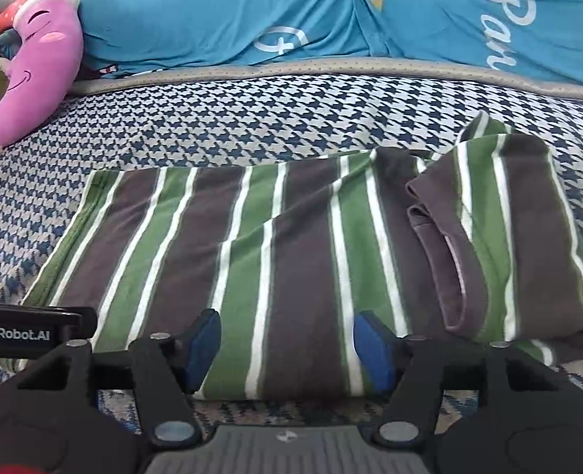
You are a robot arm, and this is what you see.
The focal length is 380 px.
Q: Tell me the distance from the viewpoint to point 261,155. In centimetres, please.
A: About 33.6 centimetres.
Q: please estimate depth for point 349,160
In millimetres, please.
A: About 286 millimetres.
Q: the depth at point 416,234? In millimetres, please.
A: About 230 millimetres.
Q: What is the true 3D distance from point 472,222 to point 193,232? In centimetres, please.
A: About 19.1 centimetres.
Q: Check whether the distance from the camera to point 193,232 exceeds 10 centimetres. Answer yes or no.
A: Yes.
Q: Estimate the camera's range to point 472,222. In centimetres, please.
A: About 20.9 centimetres.
